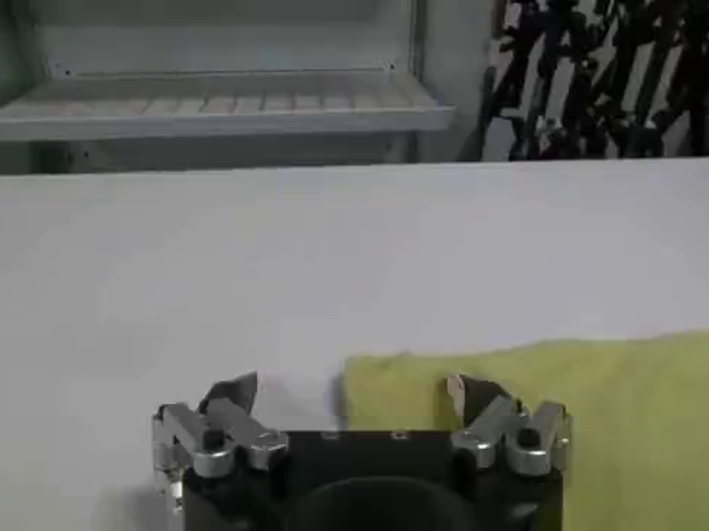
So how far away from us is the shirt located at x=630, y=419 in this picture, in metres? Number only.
0.217
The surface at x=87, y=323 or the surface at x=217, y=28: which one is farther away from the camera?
surface at x=217, y=28
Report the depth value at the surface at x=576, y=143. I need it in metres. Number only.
1.015
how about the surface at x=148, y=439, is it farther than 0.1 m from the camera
yes
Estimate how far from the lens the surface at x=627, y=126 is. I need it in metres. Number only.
1.122
